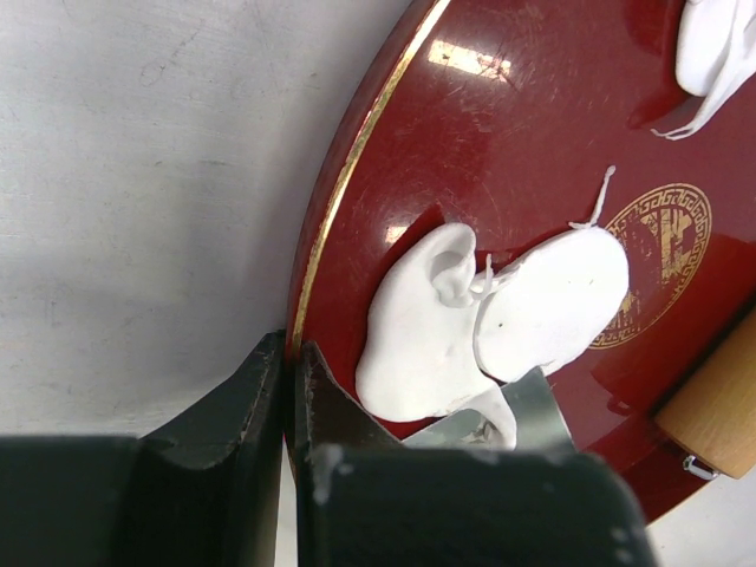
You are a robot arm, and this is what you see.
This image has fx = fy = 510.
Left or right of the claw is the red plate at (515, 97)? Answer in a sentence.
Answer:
Relative to my fingers, the red plate is on my right.
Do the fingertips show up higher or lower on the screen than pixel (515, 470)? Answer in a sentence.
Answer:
The fingertips are higher in the image.
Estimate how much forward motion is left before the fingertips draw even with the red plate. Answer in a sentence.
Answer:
Moving straight along its axis, the tool tip reaches the level of the red plate after 4.5 centimeters.
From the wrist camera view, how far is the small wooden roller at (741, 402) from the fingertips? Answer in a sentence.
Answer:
The small wooden roller at (741, 402) is located 22.3 centimeters from the end effector's fingertips.
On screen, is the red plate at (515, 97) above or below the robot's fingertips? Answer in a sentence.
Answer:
The red plate at (515, 97) appears above the robot's fingertips in the photo.
